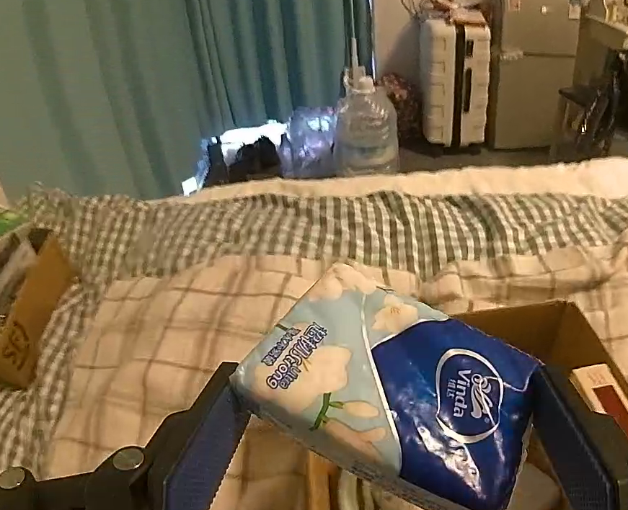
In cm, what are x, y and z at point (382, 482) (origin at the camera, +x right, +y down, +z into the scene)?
(1.4, 5.4, 9.5)

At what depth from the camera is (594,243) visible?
1.459ft

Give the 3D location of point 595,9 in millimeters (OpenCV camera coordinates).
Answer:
(1397, -1300, 1695)

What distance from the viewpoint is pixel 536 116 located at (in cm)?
186.2

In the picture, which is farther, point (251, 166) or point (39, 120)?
point (251, 166)

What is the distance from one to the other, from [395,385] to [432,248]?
43.2 cm

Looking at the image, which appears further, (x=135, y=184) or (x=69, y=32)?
(x=135, y=184)

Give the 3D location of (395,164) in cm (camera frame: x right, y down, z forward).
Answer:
(34.0, -38.5, 183.7)

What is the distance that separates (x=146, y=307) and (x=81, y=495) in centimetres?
40.4

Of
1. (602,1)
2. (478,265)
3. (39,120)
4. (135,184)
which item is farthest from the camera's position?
(602,1)

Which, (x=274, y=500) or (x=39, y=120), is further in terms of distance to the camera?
(x=39, y=120)

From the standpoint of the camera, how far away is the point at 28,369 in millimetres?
477

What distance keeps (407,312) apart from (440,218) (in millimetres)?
465

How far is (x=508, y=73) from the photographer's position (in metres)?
1.744

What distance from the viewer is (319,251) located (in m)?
0.497

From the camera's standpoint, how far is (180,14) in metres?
1.896

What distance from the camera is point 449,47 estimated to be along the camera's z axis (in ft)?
5.528

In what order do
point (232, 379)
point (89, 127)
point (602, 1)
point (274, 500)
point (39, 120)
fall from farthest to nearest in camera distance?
1. point (602, 1)
2. point (89, 127)
3. point (39, 120)
4. point (274, 500)
5. point (232, 379)

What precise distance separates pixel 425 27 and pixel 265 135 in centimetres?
99.7

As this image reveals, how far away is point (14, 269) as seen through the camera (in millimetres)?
471

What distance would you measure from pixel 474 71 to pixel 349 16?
757mm

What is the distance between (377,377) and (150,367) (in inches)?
12.96

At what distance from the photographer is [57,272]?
55.0cm
